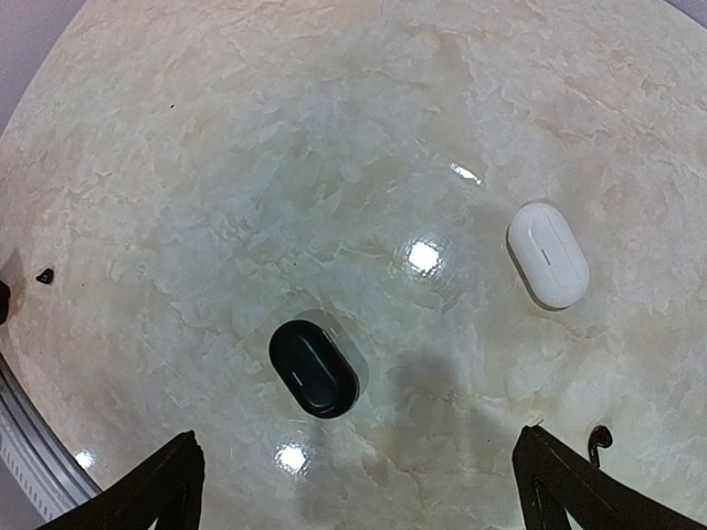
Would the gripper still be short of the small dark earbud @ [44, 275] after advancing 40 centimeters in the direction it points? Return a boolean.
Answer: false
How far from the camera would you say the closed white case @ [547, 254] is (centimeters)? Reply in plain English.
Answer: The depth is 20.7 centimeters.
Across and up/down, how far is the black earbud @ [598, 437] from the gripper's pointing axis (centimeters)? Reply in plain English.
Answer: To line the gripper up with the black earbud @ [598, 437] in its own frame, it should move 16.2 centimeters to the right and 10.2 centimeters down.
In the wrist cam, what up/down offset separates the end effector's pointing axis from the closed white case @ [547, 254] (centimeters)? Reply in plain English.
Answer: The closed white case @ [547, 254] is 0.5 centimeters up.
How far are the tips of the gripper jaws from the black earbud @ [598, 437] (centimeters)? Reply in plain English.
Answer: Distance is 20.3 centimeters.
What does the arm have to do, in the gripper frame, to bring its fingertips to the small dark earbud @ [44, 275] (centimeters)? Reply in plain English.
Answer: In the end effector's own frame, reaching the small dark earbud @ [44, 275] takes a move of 31.6 centimeters to the left, 4.7 centimeters down and 20.1 centimeters forward.
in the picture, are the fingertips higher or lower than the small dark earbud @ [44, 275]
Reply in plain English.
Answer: In the picture, the fingertips appear lower than the small dark earbud @ [44, 275].
